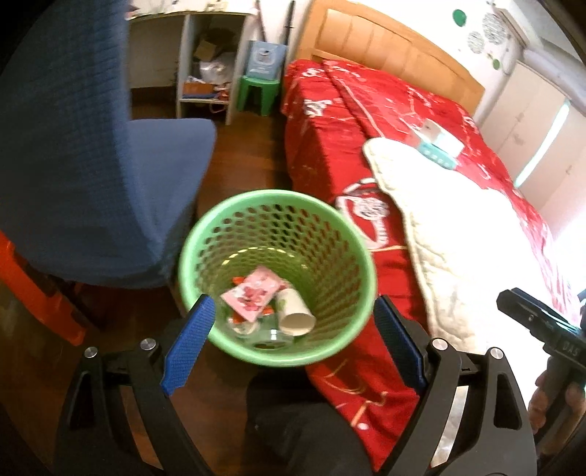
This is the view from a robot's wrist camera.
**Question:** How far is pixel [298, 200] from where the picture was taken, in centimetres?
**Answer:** 37.0

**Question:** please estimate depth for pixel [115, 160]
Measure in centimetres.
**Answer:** 11.5

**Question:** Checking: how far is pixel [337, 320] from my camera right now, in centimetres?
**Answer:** 32.4

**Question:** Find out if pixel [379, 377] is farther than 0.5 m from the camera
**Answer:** no

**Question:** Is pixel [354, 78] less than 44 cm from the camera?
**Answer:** no

